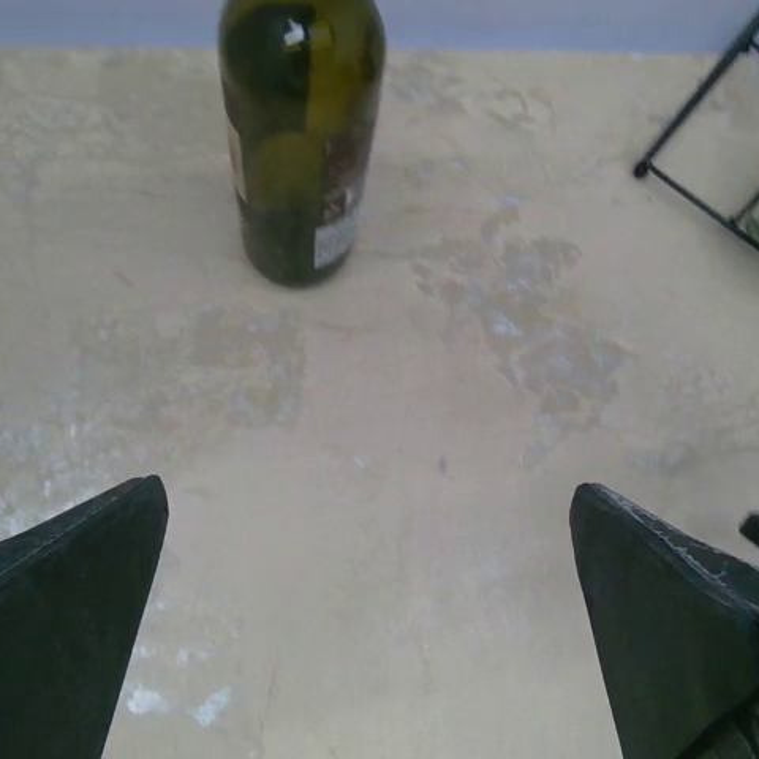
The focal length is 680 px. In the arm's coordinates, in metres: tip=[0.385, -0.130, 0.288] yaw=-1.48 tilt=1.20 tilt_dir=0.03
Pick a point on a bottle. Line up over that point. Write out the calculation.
Bottle: at (301, 46)
Going straight down, the gripper lands at: (315, 583)
Error right in the image ≈ -0.023 m
Error up in the image ≈ 0.197 m
Image right, in the arm's axes = (cos(yaw), sin(yaw)) = (cos(-1.48), sin(-1.48)) = (0.091, -0.996)
Image up, in the arm's axes = (-sin(yaw), cos(yaw)) = (0.996, 0.091)
Move = error right × image right + error up × image up = -0.023 × (0.091, -0.996) + 0.197 × (0.996, 0.091) = (0.194, 0.041) m
Goal = tip + move = (0.385, -0.130) + (0.194, 0.041) = (0.579, -0.089) m
Length of the move = √(0.194² + 0.041²) = 0.198 m
Lined up before moving (within 0.02 m)? 0.198 ≥ 0.02, so no
